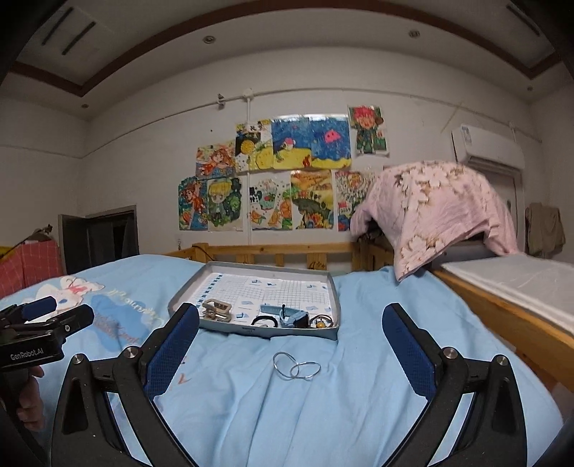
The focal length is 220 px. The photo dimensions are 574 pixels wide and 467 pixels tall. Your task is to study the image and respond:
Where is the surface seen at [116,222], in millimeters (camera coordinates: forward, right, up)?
(1611, -1623, 185)

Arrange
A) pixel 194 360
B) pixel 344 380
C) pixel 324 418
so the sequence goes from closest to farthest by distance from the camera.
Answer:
pixel 324 418, pixel 344 380, pixel 194 360

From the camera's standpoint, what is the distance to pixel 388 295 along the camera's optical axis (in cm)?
44.4

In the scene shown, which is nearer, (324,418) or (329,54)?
(324,418)

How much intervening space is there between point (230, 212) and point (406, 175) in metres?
1.089

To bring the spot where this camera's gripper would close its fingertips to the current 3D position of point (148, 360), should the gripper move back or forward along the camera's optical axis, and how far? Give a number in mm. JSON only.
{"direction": "back", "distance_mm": 70}

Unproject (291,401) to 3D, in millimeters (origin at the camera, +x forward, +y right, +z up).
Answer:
(214, 3, -190)

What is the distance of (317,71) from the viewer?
122.7 centimetres

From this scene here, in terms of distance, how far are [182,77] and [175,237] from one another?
55.01 inches

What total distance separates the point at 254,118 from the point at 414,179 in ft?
3.817

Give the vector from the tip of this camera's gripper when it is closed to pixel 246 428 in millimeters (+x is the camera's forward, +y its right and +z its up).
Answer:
(39, -46, -160)

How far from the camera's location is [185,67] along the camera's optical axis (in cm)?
130.7

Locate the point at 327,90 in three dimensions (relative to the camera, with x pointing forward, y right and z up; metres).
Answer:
(1.240, 0.266, 1.040)

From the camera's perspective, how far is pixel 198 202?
1423 millimetres

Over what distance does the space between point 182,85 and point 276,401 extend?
2.083 metres

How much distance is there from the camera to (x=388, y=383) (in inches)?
7.88

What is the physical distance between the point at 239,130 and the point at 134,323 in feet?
4.452

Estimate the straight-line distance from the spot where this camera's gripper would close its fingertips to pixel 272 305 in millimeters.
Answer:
338

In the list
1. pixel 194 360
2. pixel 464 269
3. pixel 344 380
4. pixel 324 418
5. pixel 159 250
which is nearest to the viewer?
pixel 324 418

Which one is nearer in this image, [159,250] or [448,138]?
[448,138]

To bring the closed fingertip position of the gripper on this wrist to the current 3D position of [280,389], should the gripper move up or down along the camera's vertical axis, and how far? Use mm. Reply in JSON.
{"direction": "down", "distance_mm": 150}

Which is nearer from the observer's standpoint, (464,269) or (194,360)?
(194,360)

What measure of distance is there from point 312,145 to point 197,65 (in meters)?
1.296

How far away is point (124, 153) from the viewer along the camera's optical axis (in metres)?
1.478

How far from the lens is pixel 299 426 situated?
0.578 ft

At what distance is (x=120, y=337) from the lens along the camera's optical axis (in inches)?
11.40

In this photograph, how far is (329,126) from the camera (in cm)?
126.9
